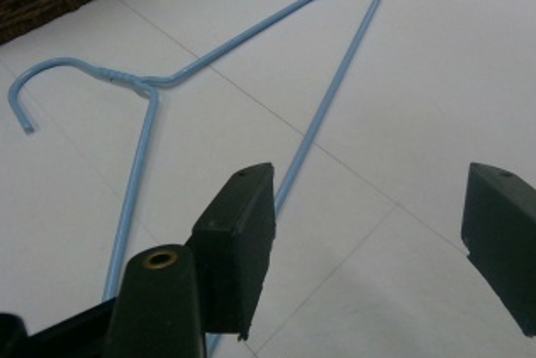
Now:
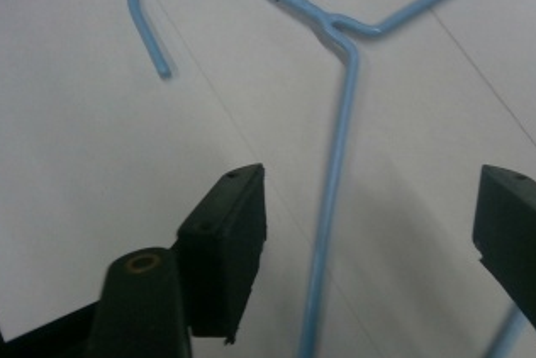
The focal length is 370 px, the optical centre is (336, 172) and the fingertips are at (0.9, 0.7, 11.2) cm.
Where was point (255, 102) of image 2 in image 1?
[91, 133]
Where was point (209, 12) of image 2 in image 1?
[64, 93]
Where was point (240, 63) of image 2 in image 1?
[82, 115]
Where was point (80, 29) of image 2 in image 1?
out of view
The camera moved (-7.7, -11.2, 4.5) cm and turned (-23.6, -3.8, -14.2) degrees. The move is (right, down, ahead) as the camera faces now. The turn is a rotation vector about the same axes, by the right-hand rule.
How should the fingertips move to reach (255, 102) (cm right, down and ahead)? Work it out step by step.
In image 1: (91, 133)
Lens distortion: small
Corrected for the turn = (91, 133) rotated by (23.6, 3.8, 14.2) degrees = (125, -100)
Disparity in y = -100 − 102 = -202 px
Pixels from centre = -100 − 172 = -272 px
Depth = (focal length × move down − pixels from centre × move ahead) / disparity = (370 × (-11.2) − (-272) × 4.5) / (-202) = (-4144 − (-1224)) / (-202) = -2920 / (-202) = 14.5 cm
Right of the camera = (x − centre x) × depth / focal length = (255 − 336) × 14.5 / 370 = -3.2 cm
Down from the camera = (y − centre y) × depth / focal length = (102 − 172) × 14.5 / 370 = -2.7 cm
Offset = (right, down, depth) − fingertips = (-3.2, -2.7, 14.5) − (0.9, 0.7, 11.2) = (-4.1, -3.4, 3.3) cm
Between the fingers? no
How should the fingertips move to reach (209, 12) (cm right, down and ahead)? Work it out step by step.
In image 1: (64, 93)
Lens distortion: small
Corrected for the turn = (64, 93) rotated by (23.6, 3.8, 14.2) degrees = (93, -164)
Disparity in y = -164 − 12 = -176 px
Pixels from centre = -164 − 172 = -336 px
Depth = (focal length × move down − pixels from centre × move ahead) / disparity = (370 × (-11.2) − (-336) × 4.5) / (-176) = (-4144 − (-1512)) / (-176) = -2632 / (-176) = 15.0 cm
Right of the camera = (x − centre x) × depth / focal length = (209 − 336) × 15.0 / 370 = -5.1 cm
Down from the camera = (y − centre y) × depth / focal length = (12 − 172) × 15.0 / 370 = -6.5 cm
Offset = (right, down, depth) − fingertips = (-5.1, -6.5, 15.0) − (0.9, 0.7, 11.2) = (-6.0, -7.2, 3.8) cm
Between the fingers? no
